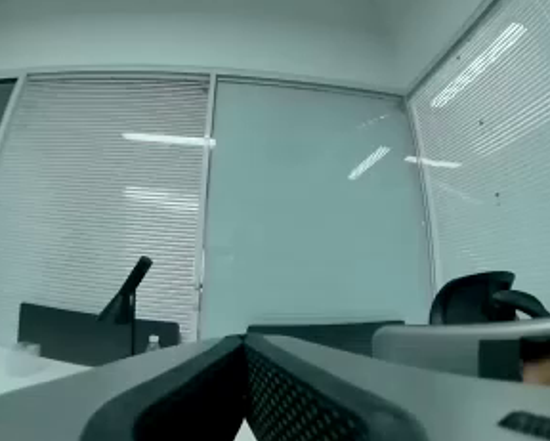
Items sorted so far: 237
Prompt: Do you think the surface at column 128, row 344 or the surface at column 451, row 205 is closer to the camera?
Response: the surface at column 128, row 344

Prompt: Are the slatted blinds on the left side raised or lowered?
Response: Lowered

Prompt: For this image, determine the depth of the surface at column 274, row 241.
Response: 1.41 m

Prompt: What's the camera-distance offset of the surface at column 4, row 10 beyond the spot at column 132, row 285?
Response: 0.42 m

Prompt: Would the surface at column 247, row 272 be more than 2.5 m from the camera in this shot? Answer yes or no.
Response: no

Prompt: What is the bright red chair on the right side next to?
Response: The chair is black, not red.

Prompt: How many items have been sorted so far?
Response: So far, 237 items have been sorted.

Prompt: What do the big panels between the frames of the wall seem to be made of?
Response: Glass

